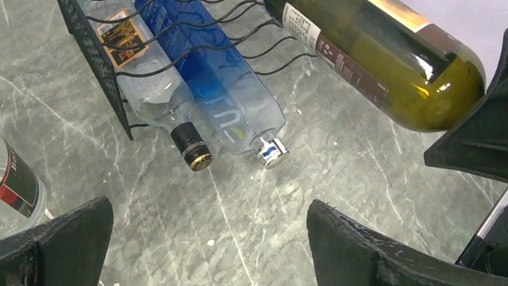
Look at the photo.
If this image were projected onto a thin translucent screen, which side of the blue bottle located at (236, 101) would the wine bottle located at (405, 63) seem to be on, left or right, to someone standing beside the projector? Right
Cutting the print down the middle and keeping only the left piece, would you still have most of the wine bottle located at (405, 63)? No
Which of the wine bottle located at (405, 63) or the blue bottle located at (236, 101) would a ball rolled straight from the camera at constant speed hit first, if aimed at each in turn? The wine bottle
